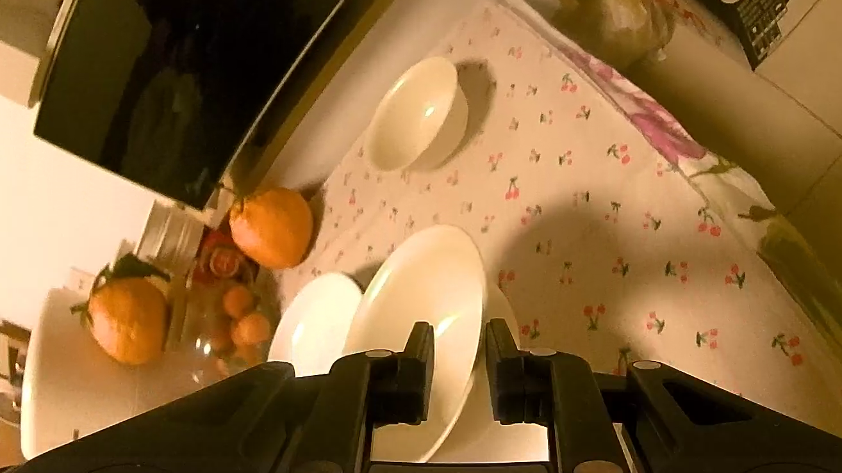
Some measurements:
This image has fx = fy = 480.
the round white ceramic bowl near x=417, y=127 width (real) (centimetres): 10.7
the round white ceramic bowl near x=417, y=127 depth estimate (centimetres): 44.8
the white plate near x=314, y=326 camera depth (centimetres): 42.8
